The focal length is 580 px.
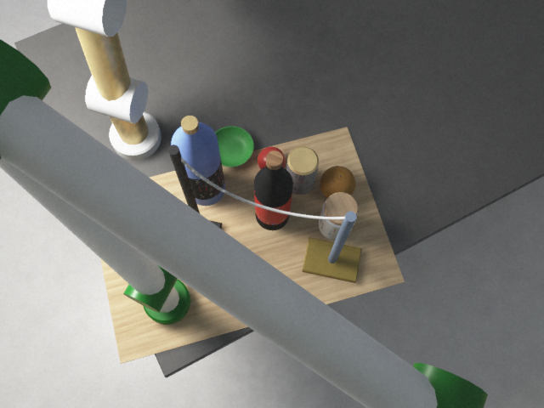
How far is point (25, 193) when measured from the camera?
6.838 ft

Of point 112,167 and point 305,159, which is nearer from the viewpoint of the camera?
point 112,167

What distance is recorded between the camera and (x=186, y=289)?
1203 millimetres

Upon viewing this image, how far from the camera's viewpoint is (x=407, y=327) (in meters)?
1.936

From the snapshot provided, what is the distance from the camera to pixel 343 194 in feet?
3.900

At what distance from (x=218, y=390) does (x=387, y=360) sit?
4.735 ft

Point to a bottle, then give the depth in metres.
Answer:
[273, 192], 1.090 metres

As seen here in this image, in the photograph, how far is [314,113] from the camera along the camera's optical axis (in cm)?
138.8

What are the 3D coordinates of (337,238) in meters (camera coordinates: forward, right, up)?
(1.086, 0.124, -0.065)

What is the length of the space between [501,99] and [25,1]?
193.2cm

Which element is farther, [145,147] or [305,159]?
[145,147]

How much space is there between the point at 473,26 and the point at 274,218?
0.754m

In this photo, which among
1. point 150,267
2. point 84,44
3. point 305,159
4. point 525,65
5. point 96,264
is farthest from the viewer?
point 96,264

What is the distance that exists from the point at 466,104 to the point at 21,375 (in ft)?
5.176

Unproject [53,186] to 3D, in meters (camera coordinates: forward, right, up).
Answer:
(0.457, -0.172, 0.014)

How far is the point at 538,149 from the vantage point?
1.362 metres

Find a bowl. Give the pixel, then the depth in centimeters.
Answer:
(234, 145), 134.9 centimeters

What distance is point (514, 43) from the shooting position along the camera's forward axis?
1463 mm

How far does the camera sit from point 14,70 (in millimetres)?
441
